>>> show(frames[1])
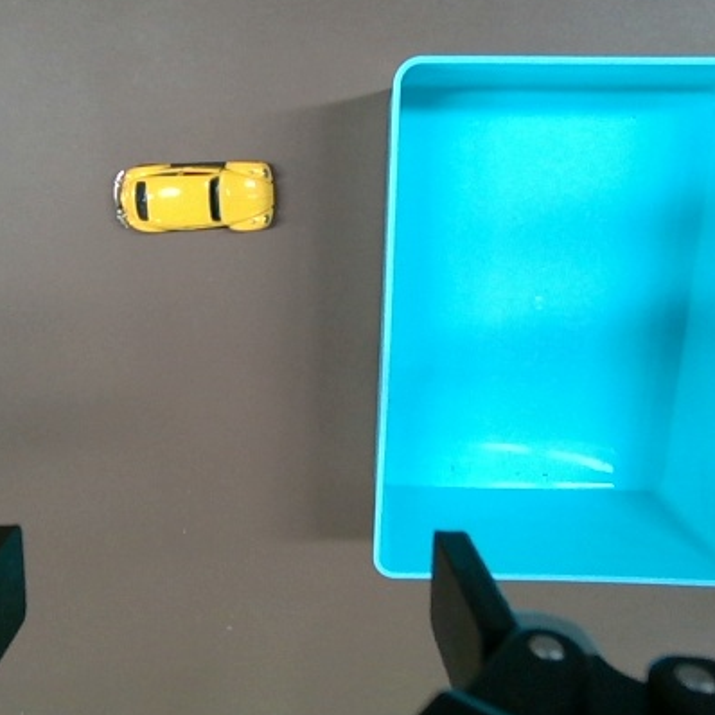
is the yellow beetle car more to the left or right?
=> left
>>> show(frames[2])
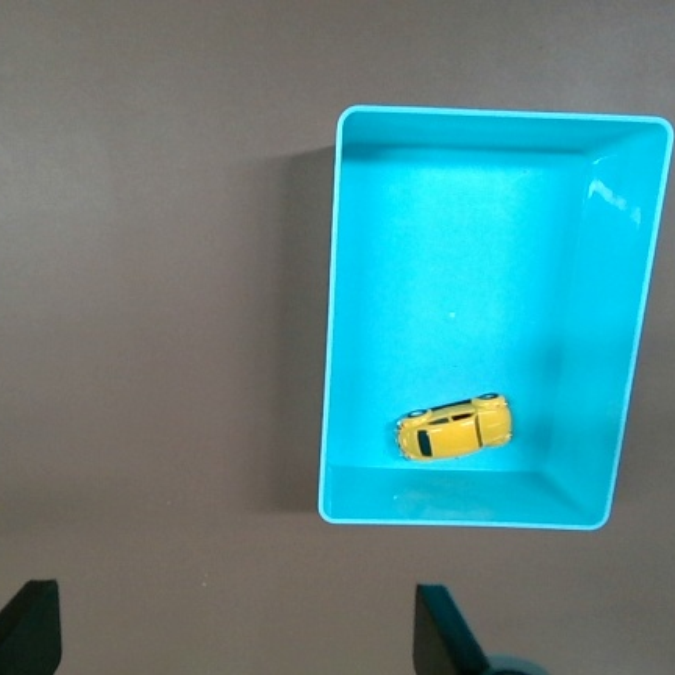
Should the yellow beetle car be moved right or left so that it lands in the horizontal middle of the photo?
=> left
